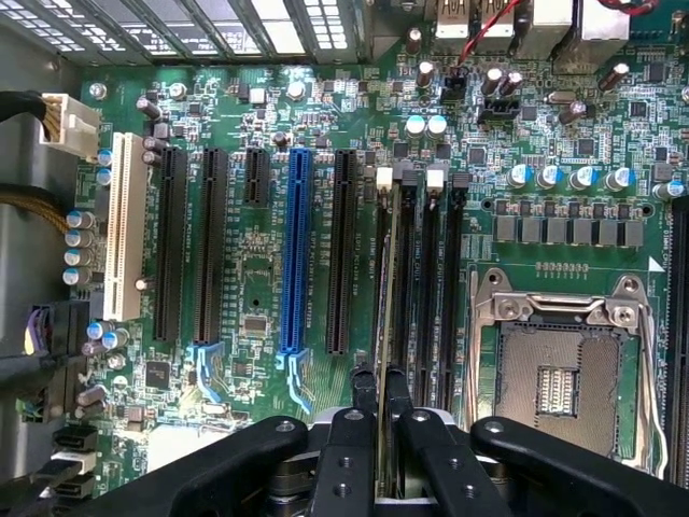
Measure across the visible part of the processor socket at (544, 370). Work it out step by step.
Physical size ≈ 7.6 cm
Edges: (468, 367), (656, 375)
Apparent size = √((656 − 468)² + (375 − 367)²) = 188 px
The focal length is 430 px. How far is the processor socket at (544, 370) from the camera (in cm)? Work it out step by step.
Depth = focal length × physical size ÷ apparent size = 430 × 7.6 ÷ 188 = 17.4 cm
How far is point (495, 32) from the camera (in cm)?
17.2
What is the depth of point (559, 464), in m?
0.09
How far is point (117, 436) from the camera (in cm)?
20.4
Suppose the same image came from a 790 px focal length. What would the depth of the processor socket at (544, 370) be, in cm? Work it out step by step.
Depth = focal length × physical size ÷ apparent size = 790 × 7.6 ÷ 188 = 31.9 cm
